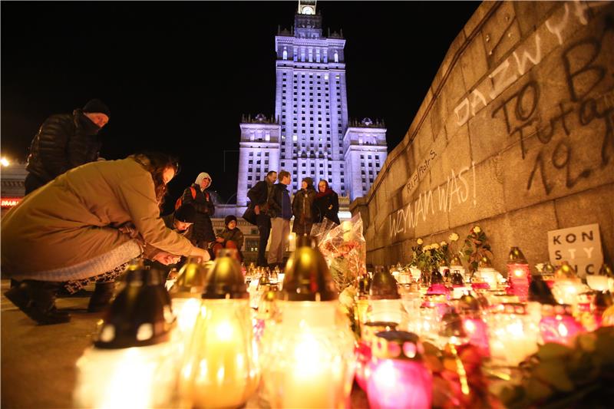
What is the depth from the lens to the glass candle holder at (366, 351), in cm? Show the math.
Edge pixels: (394, 322), (361, 388)
Physical size across the view ≈ 26.7 cm
Size in pixels = √((394 − 361)² + (388 − 322)²) = 74 px
Focal length ≈ 280 px
Distance from the camera = focal length × physical size ÷ size in pixels = 280 × 26.7 ÷ 74 = 101.0 cm
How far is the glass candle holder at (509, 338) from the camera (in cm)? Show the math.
Edge pixels: (513, 302), (512, 365)
Physical size across the view ≈ 25.8 cm
Size in pixels = √((513 − 512)² + (365 − 302)²) = 63 px
Distance from the camera = focal length × physical size ÷ size in pixels = 280 × 25.8 ÷ 63 = 114.7 cm
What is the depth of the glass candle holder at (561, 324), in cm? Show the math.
Edge pixels: (538, 328), (583, 328)
Physical size across the view ≈ 18.2 cm
Size in pixels = 583 − 538 = 45 px
Distance from the camera = focal length × physical size ÷ size in pixels = 280 × 18.2 ÷ 45 = 113.2 cm
